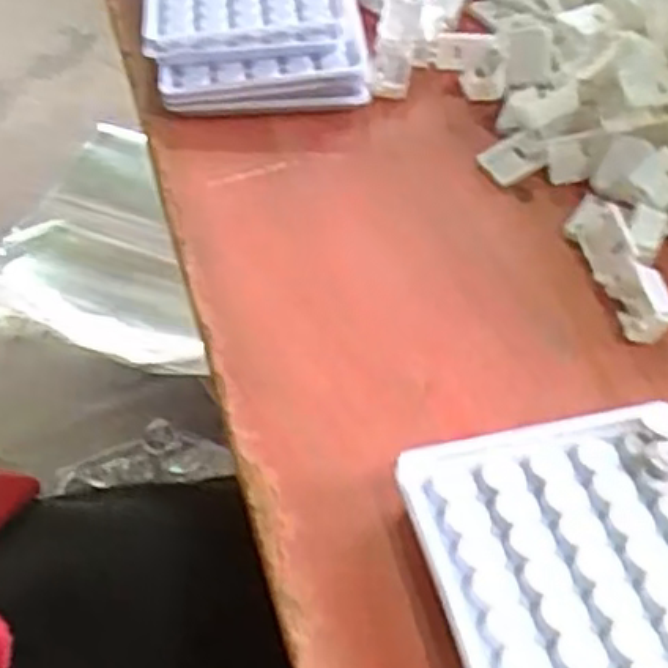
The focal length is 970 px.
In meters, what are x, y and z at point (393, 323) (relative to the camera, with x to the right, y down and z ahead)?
(0.021, -0.004, 0.360)

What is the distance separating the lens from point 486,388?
1.134ft

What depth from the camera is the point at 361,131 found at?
43.3 cm

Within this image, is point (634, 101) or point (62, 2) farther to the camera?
point (62, 2)

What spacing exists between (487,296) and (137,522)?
0.532 ft

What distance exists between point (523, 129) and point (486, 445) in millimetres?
170

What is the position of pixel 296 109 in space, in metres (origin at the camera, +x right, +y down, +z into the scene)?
(-0.017, -0.103, 0.440)

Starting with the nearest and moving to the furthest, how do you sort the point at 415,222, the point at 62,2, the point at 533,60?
the point at 415,222 → the point at 533,60 → the point at 62,2

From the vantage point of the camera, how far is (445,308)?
36.8cm

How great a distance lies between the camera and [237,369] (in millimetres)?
346

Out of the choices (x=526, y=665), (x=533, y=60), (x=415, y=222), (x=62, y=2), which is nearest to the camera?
(x=526, y=665)

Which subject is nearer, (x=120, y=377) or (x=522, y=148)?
(x=522, y=148)

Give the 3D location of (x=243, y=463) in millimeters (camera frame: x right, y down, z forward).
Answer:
(-30, 43, 322)

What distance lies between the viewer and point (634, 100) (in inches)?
15.87

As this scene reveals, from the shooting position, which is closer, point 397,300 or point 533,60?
point 397,300

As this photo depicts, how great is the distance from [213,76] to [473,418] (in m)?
0.21

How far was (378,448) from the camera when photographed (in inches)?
12.88

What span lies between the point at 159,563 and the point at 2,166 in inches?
36.66

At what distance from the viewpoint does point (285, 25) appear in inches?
17.08

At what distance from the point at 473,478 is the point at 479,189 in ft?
0.51

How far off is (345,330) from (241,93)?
0.457 ft

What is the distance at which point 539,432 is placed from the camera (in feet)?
1.04

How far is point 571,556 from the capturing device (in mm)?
291
